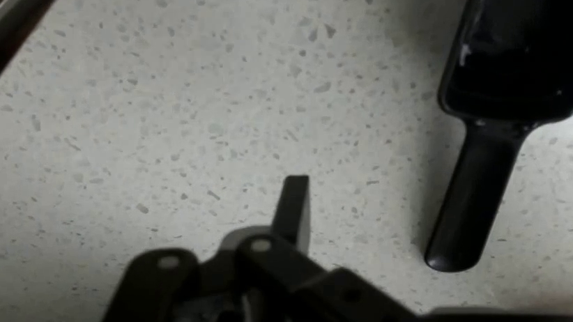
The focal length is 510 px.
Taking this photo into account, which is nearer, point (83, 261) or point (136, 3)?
point (136, 3)

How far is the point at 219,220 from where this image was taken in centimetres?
23.0

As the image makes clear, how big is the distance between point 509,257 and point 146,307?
0.576 ft

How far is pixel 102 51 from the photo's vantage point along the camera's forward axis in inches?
7.32

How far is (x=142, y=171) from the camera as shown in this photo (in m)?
0.218

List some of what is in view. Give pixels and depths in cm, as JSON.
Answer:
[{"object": "black scoop", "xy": [530, 37], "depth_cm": 13.6}]

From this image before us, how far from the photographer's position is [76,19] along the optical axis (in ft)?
0.588

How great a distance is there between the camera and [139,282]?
0.348 ft

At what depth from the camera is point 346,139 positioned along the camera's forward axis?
7.62 inches

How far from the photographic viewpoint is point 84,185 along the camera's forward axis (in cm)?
22.7

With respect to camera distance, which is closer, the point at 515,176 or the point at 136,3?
the point at 136,3

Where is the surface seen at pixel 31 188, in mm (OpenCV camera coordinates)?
(-107, 11, 233)

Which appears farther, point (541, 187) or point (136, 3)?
point (541, 187)

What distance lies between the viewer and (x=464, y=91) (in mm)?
151

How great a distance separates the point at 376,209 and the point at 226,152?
6.6cm

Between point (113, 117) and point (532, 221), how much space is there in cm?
17.4

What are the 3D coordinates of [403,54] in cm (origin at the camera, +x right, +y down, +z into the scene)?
(4.0, -3.6, 16.9)

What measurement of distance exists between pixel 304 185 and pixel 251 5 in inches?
2.47
